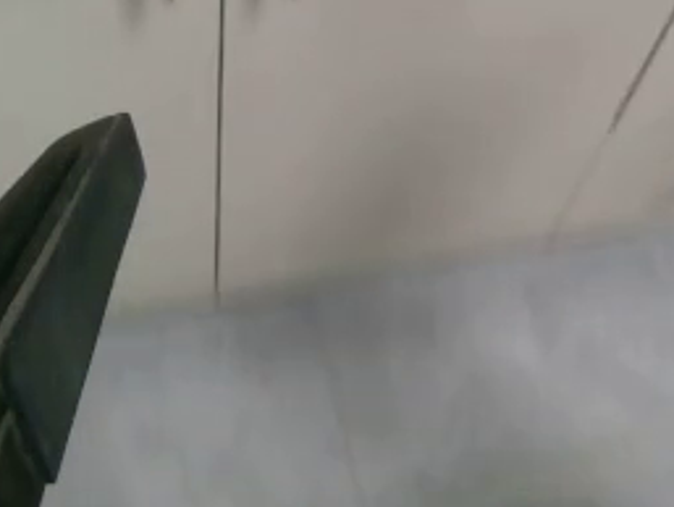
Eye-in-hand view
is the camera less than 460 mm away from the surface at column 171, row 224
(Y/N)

N

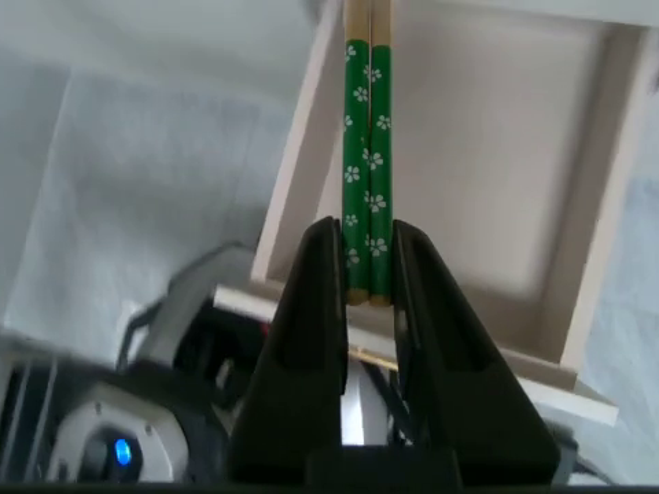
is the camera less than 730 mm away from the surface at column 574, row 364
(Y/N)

Y

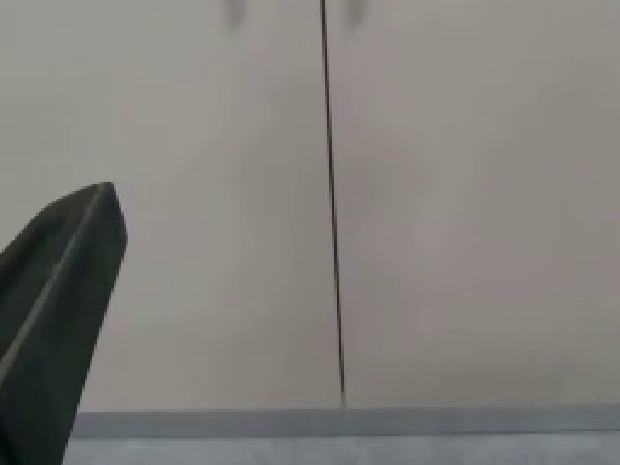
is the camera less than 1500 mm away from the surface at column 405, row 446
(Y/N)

Y

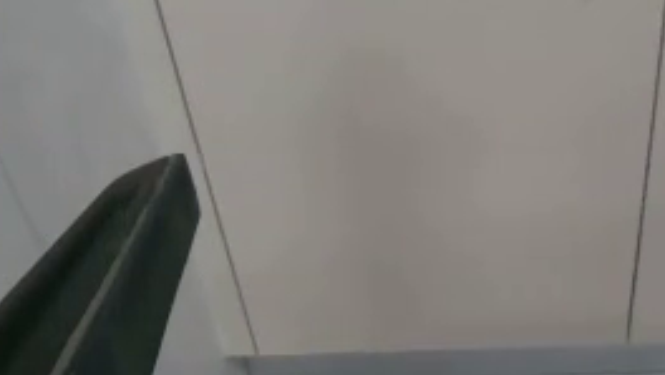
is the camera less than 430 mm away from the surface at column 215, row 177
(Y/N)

N

